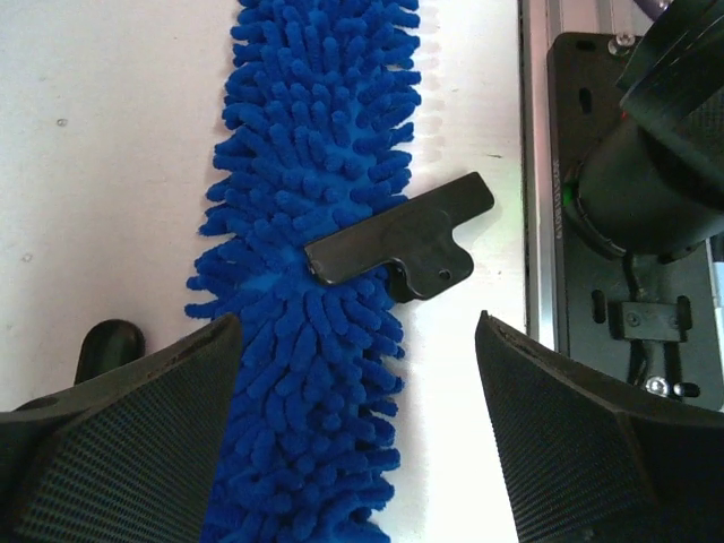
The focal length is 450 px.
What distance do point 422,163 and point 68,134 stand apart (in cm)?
19.3

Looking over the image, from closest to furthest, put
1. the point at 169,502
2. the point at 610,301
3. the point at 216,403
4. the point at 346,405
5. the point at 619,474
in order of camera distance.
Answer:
the point at 619,474
the point at 169,502
the point at 216,403
the point at 346,405
the point at 610,301

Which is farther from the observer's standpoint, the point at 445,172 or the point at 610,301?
the point at 445,172

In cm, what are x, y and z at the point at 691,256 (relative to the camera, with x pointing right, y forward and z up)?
(15.7, 21.0, 0.7)

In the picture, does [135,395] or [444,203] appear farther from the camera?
[444,203]

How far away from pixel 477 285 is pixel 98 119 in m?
0.222

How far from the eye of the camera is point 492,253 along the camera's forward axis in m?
0.222

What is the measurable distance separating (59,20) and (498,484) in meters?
0.344

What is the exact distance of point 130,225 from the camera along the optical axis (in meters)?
0.226

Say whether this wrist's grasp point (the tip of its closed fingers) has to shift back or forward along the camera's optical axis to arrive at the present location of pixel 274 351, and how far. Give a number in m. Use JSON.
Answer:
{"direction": "forward", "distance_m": 0.029}

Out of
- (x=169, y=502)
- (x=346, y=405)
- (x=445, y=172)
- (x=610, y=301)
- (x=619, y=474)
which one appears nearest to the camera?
(x=619, y=474)

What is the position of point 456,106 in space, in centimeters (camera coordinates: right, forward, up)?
(5.2, 24.3, 9.0)

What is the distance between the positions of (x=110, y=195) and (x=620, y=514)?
24.8 cm

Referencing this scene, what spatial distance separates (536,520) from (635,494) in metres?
0.042

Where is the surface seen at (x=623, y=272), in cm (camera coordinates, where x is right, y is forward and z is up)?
(12.4, 20.9, 0.0)

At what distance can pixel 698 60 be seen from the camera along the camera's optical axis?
107mm

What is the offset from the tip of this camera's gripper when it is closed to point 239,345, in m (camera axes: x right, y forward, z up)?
(-0.040, 0.000, -0.007)

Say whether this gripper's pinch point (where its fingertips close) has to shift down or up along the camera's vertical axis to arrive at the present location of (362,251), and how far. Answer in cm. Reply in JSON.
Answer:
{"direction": "up", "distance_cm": 2.6}

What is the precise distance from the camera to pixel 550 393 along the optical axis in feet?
0.303

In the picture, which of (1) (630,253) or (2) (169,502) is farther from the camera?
(1) (630,253)

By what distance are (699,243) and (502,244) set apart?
0.091m

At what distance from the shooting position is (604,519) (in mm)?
75

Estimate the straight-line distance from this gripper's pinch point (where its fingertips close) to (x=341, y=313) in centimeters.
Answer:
3.3

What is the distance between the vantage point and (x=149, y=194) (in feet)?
0.756

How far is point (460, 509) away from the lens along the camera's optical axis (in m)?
0.193

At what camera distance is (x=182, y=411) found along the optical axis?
101mm

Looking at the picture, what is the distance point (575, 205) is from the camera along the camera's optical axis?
0.214m
